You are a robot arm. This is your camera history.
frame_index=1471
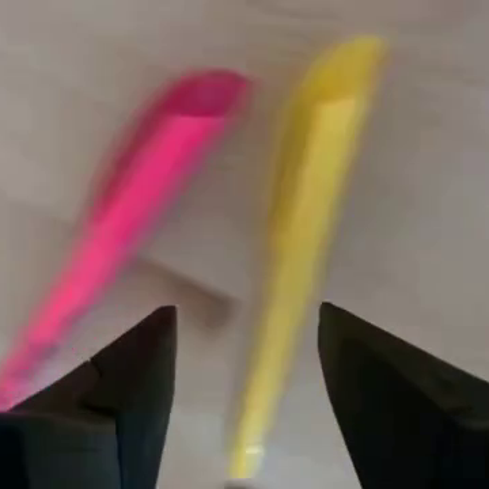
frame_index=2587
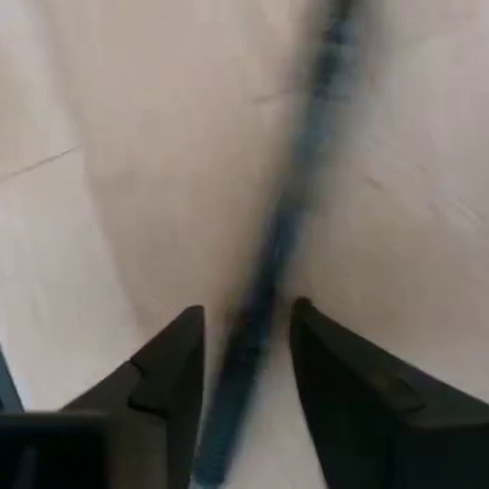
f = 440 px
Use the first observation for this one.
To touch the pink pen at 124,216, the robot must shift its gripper 1.2 inches to the left, 0.9 inches up and 0.3 inches forward.
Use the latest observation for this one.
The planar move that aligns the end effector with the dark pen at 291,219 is 0.4 inches to the right and 1.0 inches up.
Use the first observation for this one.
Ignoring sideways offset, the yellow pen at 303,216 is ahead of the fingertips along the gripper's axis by 0.3 inches.
